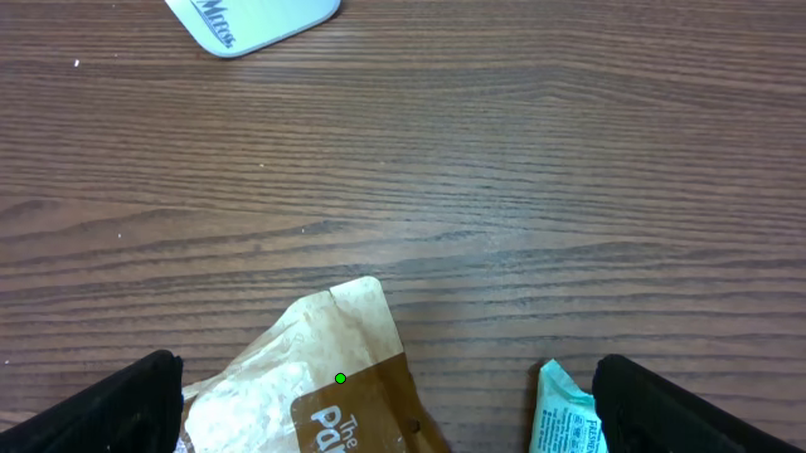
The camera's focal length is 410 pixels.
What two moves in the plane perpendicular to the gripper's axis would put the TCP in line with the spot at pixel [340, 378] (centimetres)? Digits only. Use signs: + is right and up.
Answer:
-2.8, -7.7
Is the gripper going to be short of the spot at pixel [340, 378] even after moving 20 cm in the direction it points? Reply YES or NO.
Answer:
NO
